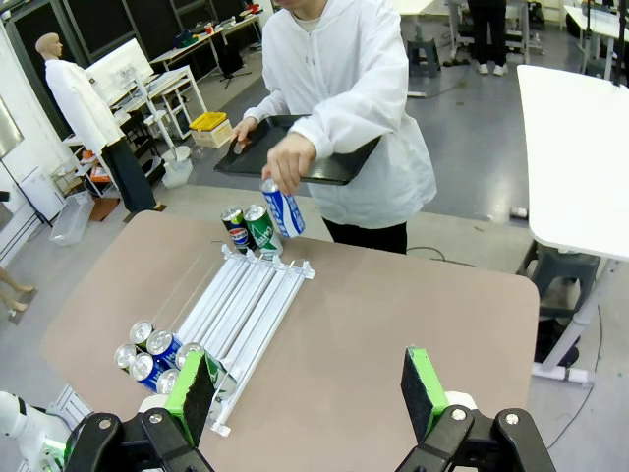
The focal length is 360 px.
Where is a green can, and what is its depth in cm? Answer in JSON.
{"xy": [262, 231], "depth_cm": 75.3}
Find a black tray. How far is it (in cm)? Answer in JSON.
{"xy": [337, 169], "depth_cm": 67.0}
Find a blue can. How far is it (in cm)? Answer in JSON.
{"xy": [162, 344], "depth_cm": 54.2}
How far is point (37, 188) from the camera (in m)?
3.01
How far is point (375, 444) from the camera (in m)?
0.49
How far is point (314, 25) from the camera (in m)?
0.64
